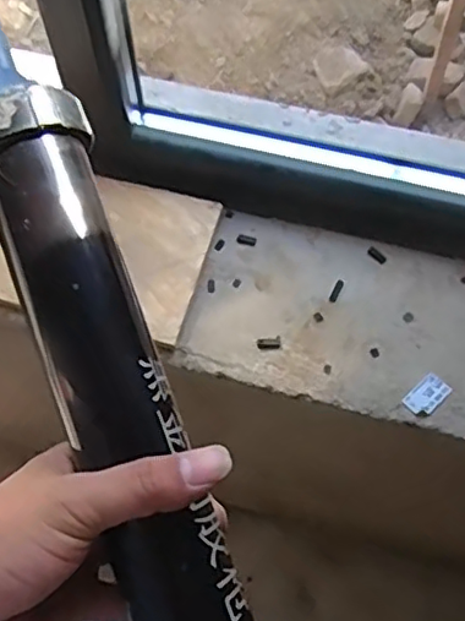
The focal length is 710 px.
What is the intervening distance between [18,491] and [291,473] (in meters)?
1.047

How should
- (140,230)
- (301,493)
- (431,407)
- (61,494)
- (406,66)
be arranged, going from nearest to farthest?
(61,494) → (431,407) → (140,230) → (301,493) → (406,66)

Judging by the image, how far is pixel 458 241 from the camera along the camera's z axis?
815 millimetres

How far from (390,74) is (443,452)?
1.323m

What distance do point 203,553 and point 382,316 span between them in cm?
52.9

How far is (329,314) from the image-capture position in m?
0.794

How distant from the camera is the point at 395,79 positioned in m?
2.203

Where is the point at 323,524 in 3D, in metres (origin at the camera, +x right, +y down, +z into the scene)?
(0.174, 0.410, 1.336)

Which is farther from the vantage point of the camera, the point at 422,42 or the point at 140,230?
the point at 422,42

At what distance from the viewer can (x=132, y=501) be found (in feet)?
0.925

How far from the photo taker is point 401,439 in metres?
1.327

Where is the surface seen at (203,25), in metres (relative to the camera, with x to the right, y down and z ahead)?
(-0.091, -0.888, 2.266)

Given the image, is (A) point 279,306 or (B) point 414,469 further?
(B) point 414,469

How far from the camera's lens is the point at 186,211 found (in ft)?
2.756

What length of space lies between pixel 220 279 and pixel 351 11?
1.711 m

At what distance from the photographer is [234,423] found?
1198 mm

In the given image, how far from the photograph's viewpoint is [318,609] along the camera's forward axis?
4.358ft

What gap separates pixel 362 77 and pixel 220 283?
1.571 meters

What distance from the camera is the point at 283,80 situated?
2178mm

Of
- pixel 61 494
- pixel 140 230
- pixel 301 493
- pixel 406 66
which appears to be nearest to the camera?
pixel 61 494

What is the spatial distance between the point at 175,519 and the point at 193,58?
2100 mm

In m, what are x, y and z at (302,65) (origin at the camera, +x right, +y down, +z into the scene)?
(0.211, -0.734, 2.183)

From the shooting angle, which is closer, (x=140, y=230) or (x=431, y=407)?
(x=431, y=407)
